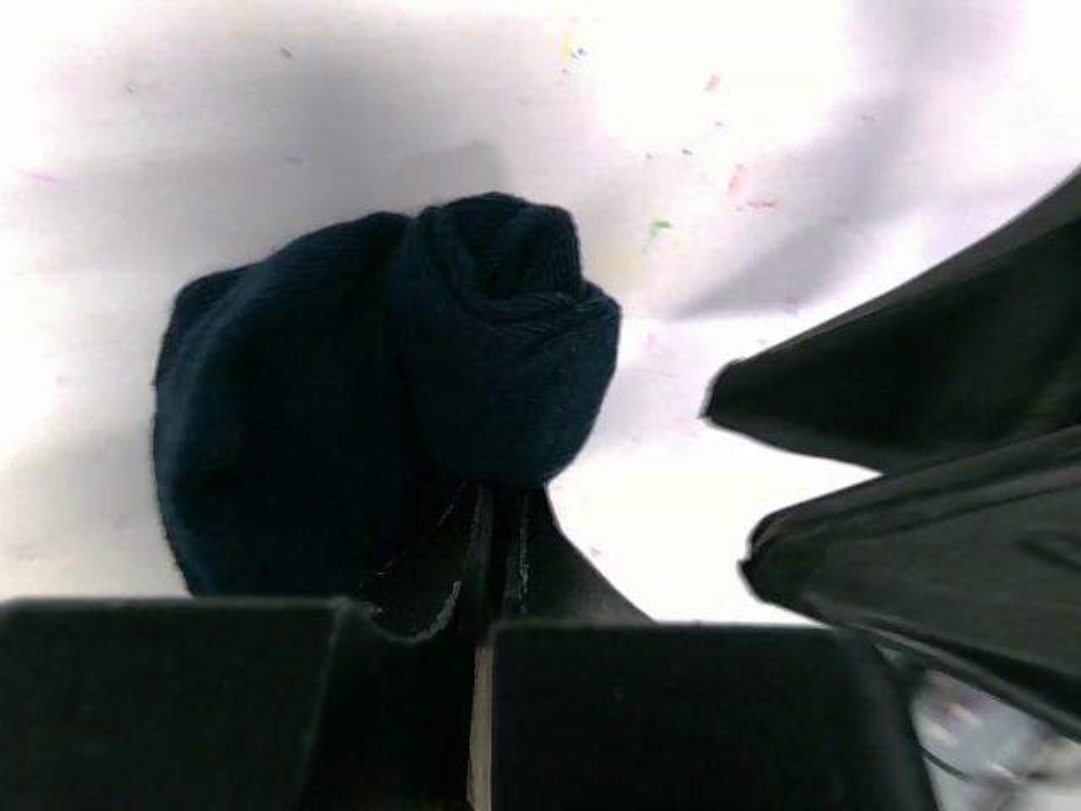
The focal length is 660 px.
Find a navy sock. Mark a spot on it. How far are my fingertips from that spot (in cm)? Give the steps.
Where the fingertips would meet: pixel (511, 488), depth ≈ 14.9 cm
Navy sock: pixel (391, 397), depth ≈ 12.3 cm
Ahead = object depth - fingertip depth = 12.3 - 14.9 = -2.6 cm
Right of the fingertips ≈ -2.1 cm
Down from the fingertips ≈ -2.0 cm
Straight-line distance = √(ahead² + right² + down²) = √((-2.6)² + (-2.1)² + (-2.0)²) = 3.9 cm
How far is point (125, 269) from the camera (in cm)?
10.8
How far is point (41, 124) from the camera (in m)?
0.097
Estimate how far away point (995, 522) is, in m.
0.089
